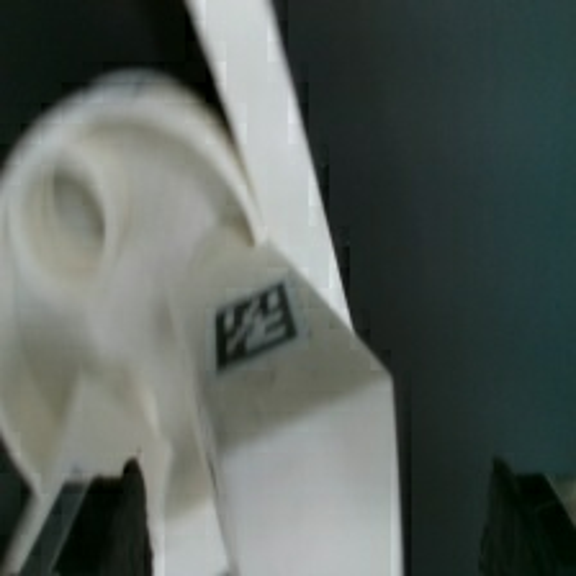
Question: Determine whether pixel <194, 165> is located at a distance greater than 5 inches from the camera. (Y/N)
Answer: Y

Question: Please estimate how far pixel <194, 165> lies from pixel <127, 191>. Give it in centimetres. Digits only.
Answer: 2.6

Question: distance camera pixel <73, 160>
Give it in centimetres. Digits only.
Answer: 14.0

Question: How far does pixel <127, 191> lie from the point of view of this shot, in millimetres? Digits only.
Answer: 154

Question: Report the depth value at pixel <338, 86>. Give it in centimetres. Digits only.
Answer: 16.4

